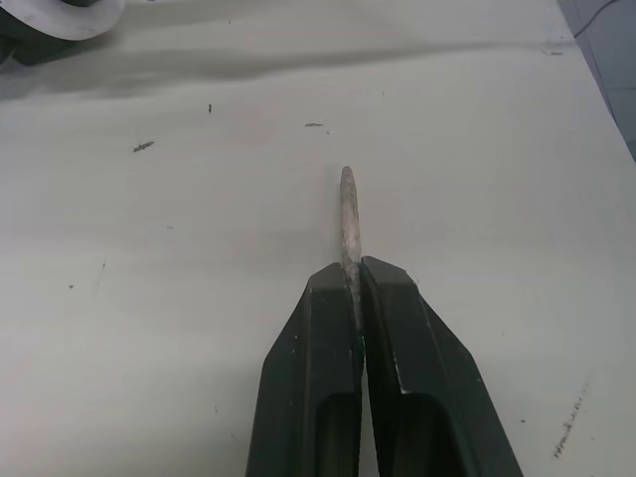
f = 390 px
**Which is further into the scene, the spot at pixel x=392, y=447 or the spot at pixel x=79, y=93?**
the spot at pixel x=79, y=93

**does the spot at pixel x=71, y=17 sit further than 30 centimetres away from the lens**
nope

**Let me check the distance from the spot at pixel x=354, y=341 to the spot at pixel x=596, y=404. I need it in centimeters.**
roughly 6.2 centimetres

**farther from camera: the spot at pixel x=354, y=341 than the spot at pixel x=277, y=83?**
nope

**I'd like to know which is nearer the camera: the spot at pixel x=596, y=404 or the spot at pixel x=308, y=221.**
the spot at pixel x=596, y=404

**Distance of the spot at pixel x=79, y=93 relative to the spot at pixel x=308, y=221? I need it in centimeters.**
roughly 11.9 centimetres

